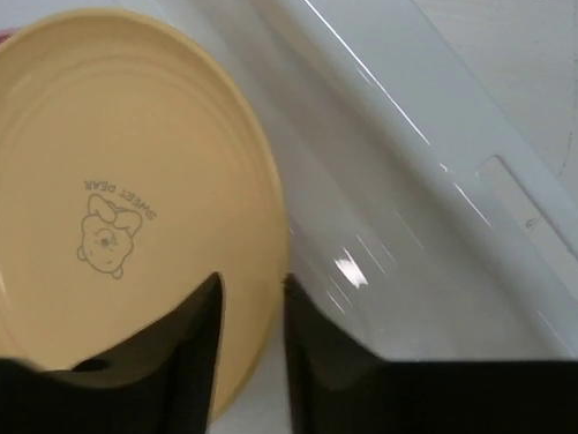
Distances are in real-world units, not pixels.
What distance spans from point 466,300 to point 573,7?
15.7cm

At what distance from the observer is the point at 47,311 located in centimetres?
18.8

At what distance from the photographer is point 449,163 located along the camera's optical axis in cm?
24.1

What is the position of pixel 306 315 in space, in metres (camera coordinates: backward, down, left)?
(-0.104, 0.023, -0.004)

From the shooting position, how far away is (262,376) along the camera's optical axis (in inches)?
9.79

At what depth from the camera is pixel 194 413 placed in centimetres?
9.2

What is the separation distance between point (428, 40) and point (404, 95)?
0.03 m

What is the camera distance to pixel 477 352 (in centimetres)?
24.4

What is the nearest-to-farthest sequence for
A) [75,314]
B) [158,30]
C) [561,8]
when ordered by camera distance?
[158,30], [75,314], [561,8]

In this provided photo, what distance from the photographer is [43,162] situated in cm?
18.6

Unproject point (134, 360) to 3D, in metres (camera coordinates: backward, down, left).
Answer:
(-0.075, 0.025, 0.027)

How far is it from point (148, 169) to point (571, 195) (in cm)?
21.0

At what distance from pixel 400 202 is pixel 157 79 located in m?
0.14

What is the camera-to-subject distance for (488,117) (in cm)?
23.8

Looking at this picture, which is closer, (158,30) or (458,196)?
(158,30)

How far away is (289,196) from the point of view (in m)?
0.24

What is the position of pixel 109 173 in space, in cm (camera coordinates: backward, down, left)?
(-18.0, -1.7, 7.3)

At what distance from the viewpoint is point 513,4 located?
23.6 cm

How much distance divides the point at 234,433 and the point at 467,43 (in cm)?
24.6

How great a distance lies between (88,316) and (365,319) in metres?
0.14

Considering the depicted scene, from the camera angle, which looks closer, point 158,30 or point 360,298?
point 158,30

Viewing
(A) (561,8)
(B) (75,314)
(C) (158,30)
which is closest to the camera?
(C) (158,30)
